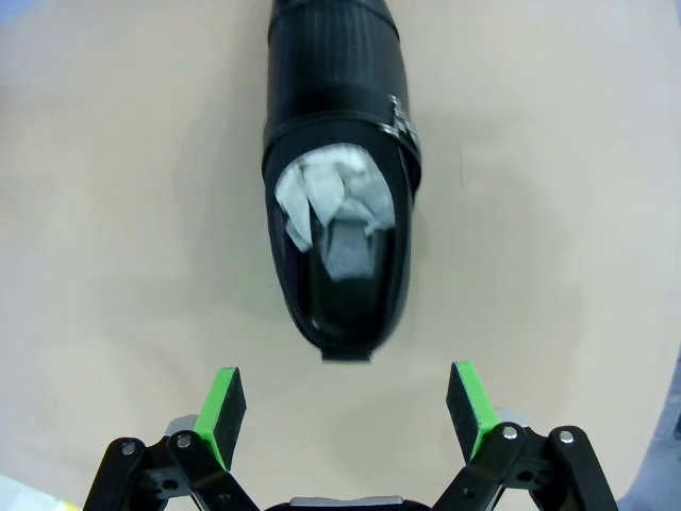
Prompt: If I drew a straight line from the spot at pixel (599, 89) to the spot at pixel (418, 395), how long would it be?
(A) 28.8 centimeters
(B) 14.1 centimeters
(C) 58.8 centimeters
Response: (A) 28.8 centimeters

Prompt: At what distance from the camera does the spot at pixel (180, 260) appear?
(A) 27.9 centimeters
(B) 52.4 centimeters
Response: (A) 27.9 centimeters

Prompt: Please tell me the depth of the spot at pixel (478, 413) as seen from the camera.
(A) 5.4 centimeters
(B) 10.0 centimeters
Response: (B) 10.0 centimeters

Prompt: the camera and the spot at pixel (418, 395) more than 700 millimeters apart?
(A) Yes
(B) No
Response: (B) No

